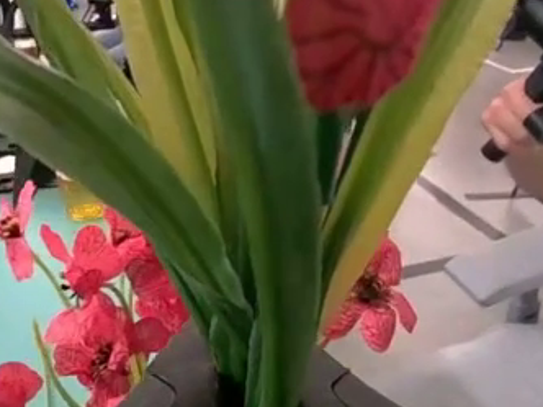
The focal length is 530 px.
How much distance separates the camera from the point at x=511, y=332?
roughly 1.001m
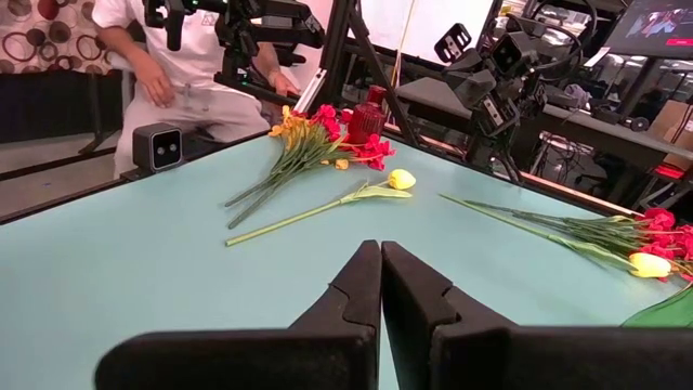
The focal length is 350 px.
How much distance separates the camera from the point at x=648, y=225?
roughly 0.568m
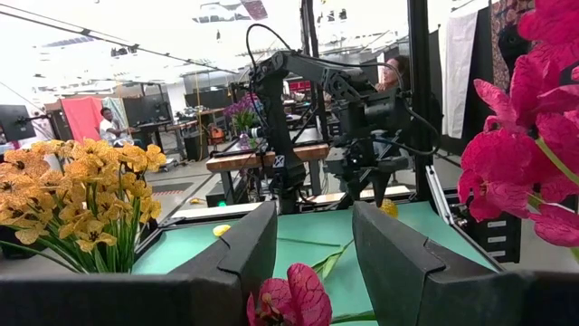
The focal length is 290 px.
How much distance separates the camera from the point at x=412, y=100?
roughly 0.723m
